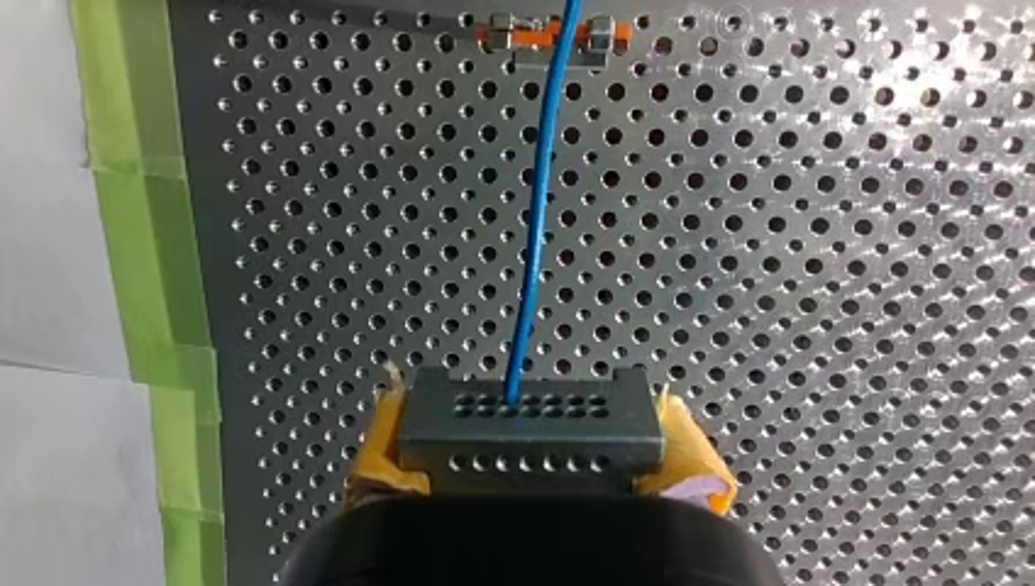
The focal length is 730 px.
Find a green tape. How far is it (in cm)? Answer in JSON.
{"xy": [123, 42], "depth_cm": 35.7}
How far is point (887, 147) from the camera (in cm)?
34.0
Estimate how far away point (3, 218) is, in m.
0.394
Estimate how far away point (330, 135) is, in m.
0.362
